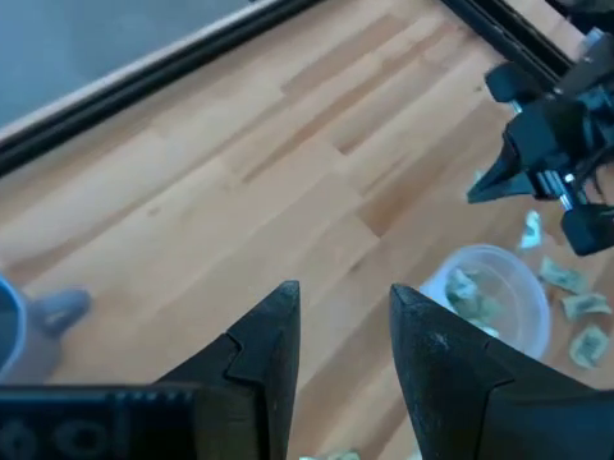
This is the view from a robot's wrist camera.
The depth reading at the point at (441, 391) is 76mm.
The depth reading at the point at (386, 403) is 373mm.
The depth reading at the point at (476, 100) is 560mm.
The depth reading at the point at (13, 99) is 1383mm.
